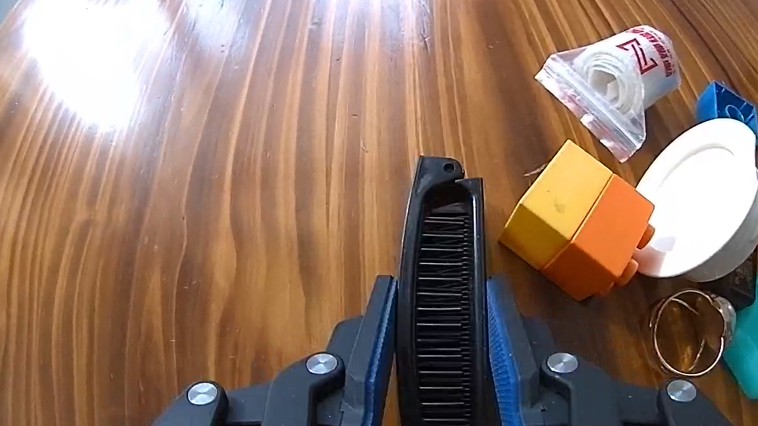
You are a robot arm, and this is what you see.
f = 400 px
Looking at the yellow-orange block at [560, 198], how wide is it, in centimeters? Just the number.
1.9
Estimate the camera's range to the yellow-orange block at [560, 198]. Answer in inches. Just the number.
4.6
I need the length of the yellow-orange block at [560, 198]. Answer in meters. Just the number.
0.042
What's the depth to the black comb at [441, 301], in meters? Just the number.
0.116
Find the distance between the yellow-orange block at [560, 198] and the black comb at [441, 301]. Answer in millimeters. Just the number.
47
